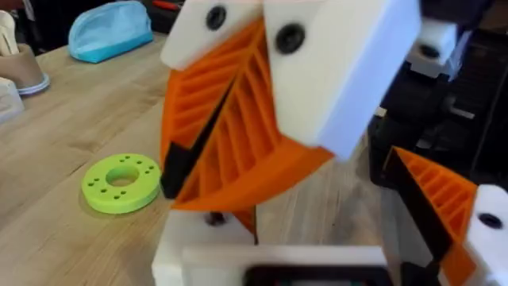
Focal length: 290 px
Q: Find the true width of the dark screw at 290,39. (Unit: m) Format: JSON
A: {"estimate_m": 0.011}
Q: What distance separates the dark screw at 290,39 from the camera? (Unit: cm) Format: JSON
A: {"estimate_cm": 10.0}
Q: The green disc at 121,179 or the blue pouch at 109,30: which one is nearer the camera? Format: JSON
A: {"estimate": "green disc"}
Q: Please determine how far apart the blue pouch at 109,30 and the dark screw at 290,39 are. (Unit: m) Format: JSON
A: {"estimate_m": 0.664}
